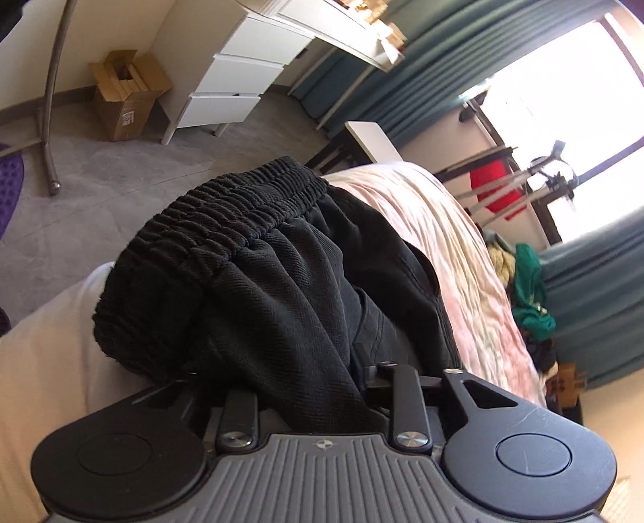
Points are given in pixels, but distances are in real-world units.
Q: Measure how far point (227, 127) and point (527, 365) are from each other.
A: 1571 mm.
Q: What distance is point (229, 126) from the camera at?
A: 1272 mm.
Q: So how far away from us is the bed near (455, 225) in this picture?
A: 648 mm.
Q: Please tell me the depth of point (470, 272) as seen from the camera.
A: 635 mm.
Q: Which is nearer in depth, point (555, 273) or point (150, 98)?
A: Point (150, 98).
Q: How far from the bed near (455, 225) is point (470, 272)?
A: 114 mm.
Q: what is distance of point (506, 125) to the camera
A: 1494 mm.
